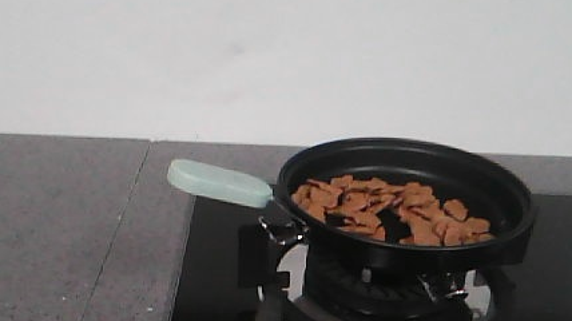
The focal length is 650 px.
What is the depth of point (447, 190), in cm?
48.9
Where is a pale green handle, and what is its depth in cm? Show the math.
Position in the image: (197, 178)
Edges: (169, 171), (272, 196)
Apparent size = √((272 − 169)² + (196 − 171)²) = 106 px
True size ≈ 6.3 cm
Distance from the camera = focal length × true size ÷ apparent size = 650 × 6.3 ÷ 106 = 38.6 cm
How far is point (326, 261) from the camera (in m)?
0.45
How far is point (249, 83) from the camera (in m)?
0.68
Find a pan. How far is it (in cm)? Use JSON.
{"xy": [491, 191], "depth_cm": 46.6}
